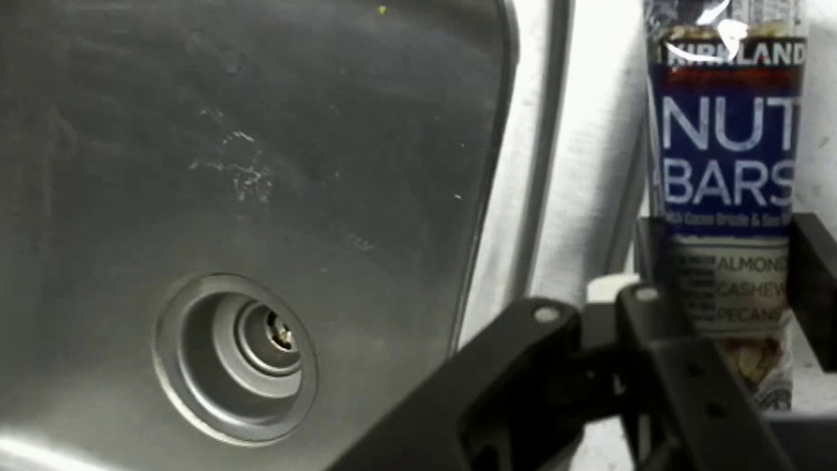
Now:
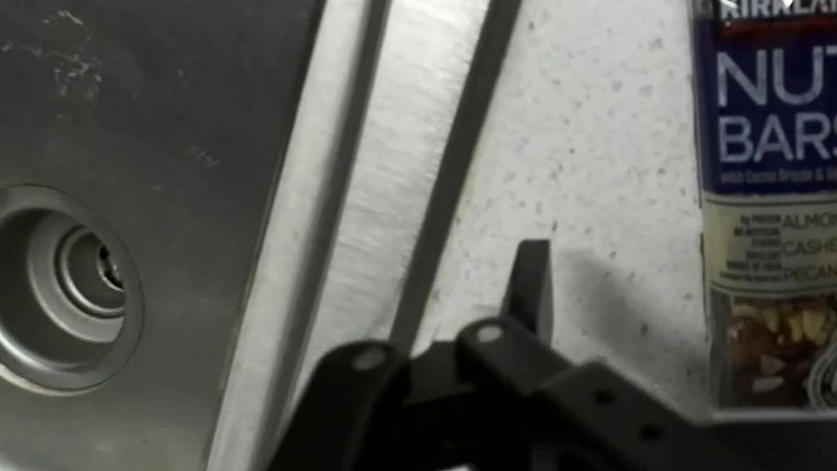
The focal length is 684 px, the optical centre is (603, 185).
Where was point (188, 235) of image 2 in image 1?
[352, 306]
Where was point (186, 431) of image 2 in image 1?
hidden
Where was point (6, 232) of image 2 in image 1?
[197, 313]
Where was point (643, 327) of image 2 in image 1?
hidden
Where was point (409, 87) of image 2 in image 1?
[576, 216]
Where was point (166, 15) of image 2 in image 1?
[322, 127]
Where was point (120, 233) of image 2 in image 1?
[291, 305]
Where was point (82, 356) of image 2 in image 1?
[269, 411]
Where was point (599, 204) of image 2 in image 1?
hidden
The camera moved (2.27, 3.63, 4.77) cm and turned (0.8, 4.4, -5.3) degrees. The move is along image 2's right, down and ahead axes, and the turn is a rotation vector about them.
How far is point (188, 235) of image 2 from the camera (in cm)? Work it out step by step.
Same point in image 1: (352, 306)
Lens distortion: small
Without the rotation = (352, 306) rotated by (-0.8, -4.4, 5.3) degrees = (279, 293)
Disparity in x = 279 - 188 = 91 px
Pixels from centre = 279 - 603 = -324 px
Depth = (focal length * move right - pixels from centre * move ahead) / disparity = (684 * 2.27 - (-324) * 4.77) / 91 = (1552.68 - (-1545.48)) / 91 = 3098.16 / 91 = 34.0 cm
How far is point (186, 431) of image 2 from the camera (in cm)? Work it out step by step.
Same point in image 1: hidden, so can't triangulate
Depth: about 36.7 cm
